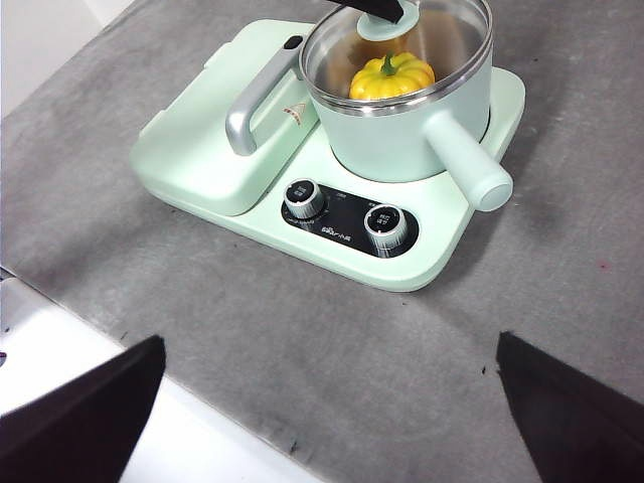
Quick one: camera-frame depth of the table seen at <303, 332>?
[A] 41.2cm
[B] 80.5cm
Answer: [A] 41.2cm
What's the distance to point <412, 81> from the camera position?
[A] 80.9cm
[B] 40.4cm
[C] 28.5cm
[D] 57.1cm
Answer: [B] 40.4cm
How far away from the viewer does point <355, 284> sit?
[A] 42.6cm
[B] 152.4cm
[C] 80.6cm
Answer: [A] 42.6cm
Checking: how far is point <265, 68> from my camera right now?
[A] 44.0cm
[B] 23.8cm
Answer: [A] 44.0cm
